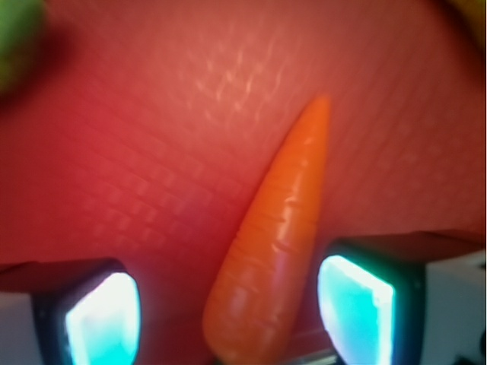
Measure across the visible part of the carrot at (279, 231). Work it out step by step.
Actual size ~ 2.4 cm
Edge pixels: (242, 220), (314, 242)
Size in pixels = sqrt((314 - 242)**2 + (242 - 220)**2) = 75 px
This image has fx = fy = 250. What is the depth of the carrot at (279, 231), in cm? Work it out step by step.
Distance from the camera = focal length * actual size / size in pixels = 250 * 2.4 / 75 = 8.0 cm
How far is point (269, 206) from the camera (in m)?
0.080
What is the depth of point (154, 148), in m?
0.094
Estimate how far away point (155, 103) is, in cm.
9.3
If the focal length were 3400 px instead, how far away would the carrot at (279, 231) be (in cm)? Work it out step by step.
Distance from the camera = focal length * actual size / size in pixels = 3400 * 2.4 / 75 = 108.8 cm
